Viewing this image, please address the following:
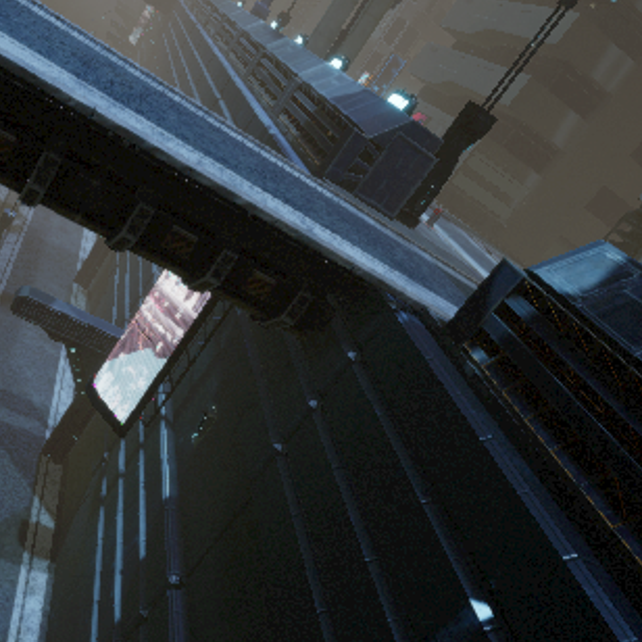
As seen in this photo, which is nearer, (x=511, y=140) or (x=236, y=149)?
(x=236, y=149)

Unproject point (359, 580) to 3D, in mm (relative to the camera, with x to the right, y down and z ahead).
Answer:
(383, 2834, 7425)

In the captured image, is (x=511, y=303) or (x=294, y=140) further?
(x=294, y=140)

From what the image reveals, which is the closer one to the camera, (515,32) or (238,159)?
(238,159)

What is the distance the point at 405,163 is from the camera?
48.1 feet

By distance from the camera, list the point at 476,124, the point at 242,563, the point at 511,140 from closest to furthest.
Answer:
the point at 242,563, the point at 476,124, the point at 511,140

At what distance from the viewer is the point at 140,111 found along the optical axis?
8.50 metres

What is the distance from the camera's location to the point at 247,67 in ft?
82.8

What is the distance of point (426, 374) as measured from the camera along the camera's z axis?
806 cm

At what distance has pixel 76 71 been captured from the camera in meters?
8.08

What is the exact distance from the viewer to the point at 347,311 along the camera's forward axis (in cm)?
1016

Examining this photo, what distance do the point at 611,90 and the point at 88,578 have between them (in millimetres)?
29599

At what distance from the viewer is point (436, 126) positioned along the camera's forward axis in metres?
34.8

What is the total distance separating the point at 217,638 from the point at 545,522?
5.61 meters

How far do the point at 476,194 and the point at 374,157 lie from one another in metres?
19.2

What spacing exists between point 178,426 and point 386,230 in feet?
19.8

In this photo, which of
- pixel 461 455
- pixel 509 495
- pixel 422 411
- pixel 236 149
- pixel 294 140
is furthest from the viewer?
pixel 294 140

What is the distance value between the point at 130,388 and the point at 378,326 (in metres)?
10.2

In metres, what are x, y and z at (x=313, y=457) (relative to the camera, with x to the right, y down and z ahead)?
(-0.14, 1.86, 9.17)

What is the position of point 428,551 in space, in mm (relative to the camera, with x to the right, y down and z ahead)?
(1030, 2291, 6842)

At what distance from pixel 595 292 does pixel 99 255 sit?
25.8 metres

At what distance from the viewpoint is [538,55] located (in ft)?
108

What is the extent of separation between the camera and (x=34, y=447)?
783 inches
